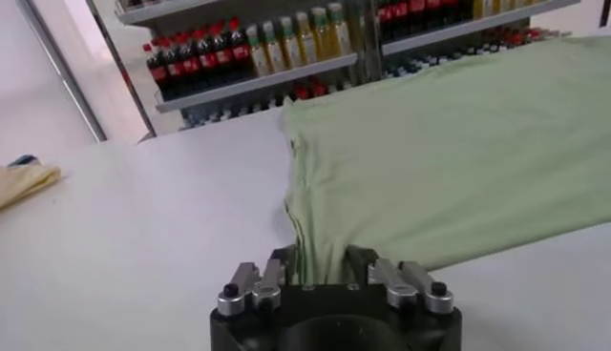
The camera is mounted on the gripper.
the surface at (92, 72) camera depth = 5.9 feet
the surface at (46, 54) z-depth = 5.5 feet
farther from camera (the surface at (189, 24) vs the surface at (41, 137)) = the surface at (41, 137)
